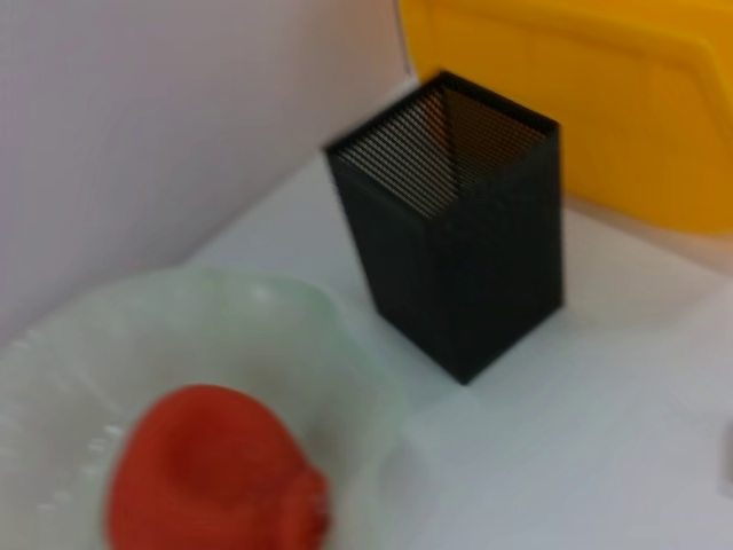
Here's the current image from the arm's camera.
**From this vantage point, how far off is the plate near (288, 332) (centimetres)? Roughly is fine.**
The plate near (288, 332) sits about 33 centimetres away.

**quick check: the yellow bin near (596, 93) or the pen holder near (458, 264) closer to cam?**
The pen holder is nearer the lens.

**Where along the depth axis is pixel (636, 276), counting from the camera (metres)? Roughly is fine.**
0.35 metres, roughly.

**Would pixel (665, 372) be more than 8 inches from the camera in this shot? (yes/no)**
yes

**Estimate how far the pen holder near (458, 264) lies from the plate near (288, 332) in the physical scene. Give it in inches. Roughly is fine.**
Close to 4 inches.

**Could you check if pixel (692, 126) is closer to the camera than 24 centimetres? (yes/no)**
no

